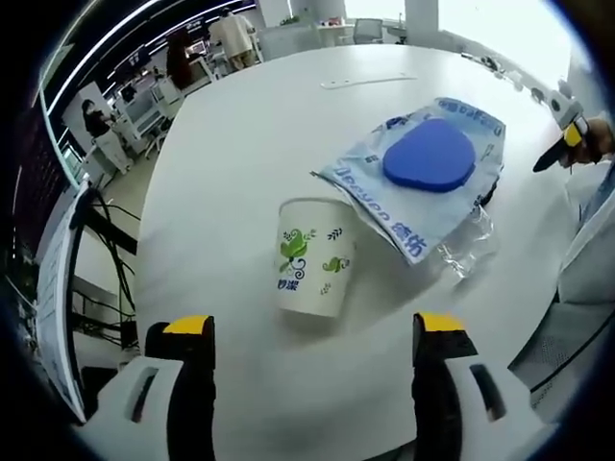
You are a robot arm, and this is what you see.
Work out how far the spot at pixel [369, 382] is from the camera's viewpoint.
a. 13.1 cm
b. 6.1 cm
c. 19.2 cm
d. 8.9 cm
a
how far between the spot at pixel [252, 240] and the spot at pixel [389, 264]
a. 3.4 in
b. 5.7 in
b
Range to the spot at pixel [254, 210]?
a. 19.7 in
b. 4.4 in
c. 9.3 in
c
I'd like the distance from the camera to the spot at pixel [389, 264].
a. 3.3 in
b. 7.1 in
b
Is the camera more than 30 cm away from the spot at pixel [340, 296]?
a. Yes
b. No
b
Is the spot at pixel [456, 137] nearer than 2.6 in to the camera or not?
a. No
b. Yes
a
